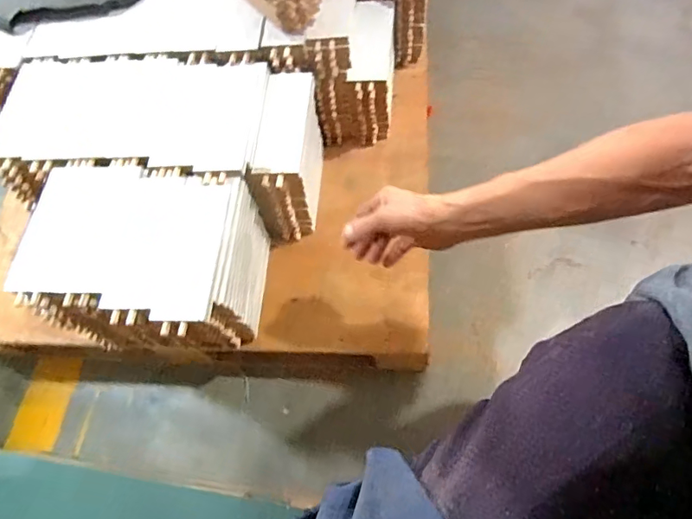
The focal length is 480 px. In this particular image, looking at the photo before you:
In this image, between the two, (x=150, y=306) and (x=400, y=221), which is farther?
(x=150, y=306)

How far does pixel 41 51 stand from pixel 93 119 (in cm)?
19.0

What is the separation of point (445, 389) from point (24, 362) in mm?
763

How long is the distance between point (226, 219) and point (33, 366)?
1.874ft

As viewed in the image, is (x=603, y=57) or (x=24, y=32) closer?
(x=24, y=32)

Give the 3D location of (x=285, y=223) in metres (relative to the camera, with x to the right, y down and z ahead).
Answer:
(-0.098, -0.058, 0.787)

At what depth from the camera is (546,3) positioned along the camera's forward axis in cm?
120.7

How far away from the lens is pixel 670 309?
0.363 metres

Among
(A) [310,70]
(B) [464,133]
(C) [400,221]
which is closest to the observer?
(C) [400,221]

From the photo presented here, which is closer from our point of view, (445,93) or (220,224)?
(220,224)

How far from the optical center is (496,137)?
103.7cm

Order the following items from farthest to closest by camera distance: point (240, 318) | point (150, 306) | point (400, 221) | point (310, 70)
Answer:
point (310, 70) > point (240, 318) > point (150, 306) > point (400, 221)

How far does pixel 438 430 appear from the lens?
30.76 inches

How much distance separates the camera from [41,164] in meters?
0.684

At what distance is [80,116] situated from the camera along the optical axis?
2.326ft

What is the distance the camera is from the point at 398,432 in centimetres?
79.0

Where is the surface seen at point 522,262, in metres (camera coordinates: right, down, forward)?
(0.324, 0.006, 0.880)

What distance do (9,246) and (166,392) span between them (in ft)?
1.336

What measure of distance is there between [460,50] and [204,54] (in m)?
0.662

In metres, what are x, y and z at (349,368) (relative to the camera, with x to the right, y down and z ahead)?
(0.008, 0.190, 0.850)

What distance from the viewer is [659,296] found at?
378 mm

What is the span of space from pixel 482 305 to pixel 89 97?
2.342 ft

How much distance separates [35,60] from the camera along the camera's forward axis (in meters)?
0.773
